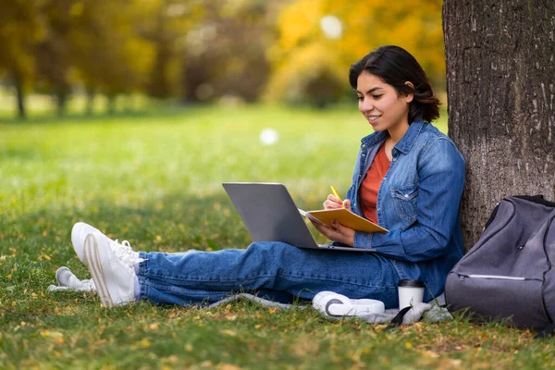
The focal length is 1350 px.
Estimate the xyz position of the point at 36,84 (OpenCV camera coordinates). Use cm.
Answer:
(-989, -412, 5526)

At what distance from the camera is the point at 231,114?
55492 millimetres

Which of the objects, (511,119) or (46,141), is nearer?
(511,119)

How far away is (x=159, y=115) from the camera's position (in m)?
57.1

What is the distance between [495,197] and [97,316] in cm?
237

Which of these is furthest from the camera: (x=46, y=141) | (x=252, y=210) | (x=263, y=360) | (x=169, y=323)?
(x=46, y=141)

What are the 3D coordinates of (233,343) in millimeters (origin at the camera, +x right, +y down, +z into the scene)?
(-177, 639, 5424)

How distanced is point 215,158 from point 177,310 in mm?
16912

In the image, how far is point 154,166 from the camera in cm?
2147

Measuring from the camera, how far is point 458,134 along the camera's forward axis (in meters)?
7.76

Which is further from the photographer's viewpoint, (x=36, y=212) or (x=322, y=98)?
(x=322, y=98)

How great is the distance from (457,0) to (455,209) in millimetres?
1425

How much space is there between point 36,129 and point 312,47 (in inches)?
679

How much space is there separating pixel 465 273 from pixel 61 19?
39742mm

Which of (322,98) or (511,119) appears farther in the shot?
(322,98)

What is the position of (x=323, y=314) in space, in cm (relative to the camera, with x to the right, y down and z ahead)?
(23, 65, 674)

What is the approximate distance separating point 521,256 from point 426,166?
75 centimetres

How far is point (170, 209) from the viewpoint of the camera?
1357 cm

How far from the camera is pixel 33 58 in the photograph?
46505 mm

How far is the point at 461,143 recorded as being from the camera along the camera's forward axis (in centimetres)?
775

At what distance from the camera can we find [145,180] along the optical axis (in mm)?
18445

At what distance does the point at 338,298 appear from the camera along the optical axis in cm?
676

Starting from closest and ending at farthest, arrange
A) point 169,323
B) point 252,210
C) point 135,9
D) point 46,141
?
1. point 169,323
2. point 252,210
3. point 46,141
4. point 135,9
